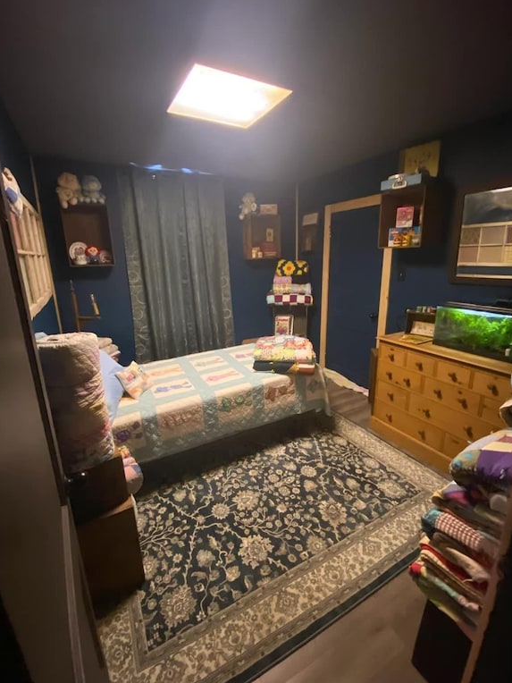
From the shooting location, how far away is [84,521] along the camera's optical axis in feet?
4.56

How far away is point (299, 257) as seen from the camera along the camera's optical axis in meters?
4.35

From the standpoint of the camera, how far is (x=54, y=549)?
0.57 metres

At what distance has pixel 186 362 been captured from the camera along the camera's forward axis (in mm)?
2979

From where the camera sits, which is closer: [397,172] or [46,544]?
[46,544]

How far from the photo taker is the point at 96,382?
53.0 inches

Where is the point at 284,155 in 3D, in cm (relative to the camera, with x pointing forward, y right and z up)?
(295, 27, 176)

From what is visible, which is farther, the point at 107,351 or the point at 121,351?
the point at 121,351

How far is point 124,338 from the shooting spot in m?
3.59

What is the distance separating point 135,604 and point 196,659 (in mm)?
382

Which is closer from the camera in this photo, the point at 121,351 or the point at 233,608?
the point at 233,608

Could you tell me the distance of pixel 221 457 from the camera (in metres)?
2.48

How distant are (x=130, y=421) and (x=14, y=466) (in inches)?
67.5

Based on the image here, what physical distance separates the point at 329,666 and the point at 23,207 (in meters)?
2.97

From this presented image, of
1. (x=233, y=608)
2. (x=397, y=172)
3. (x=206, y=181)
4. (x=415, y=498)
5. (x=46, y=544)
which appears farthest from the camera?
(x=206, y=181)

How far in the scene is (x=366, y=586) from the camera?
1541 mm

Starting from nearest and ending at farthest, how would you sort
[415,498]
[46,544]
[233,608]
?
[46,544], [233,608], [415,498]

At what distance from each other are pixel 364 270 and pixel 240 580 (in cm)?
297

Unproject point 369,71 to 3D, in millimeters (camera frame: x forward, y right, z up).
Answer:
(1604, 587, 1398)

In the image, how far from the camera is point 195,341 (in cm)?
386

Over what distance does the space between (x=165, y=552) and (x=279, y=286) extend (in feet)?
10.3

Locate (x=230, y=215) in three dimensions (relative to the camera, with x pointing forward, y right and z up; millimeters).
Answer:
(3871, -305, 1552)

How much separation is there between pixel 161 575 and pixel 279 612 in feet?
1.99
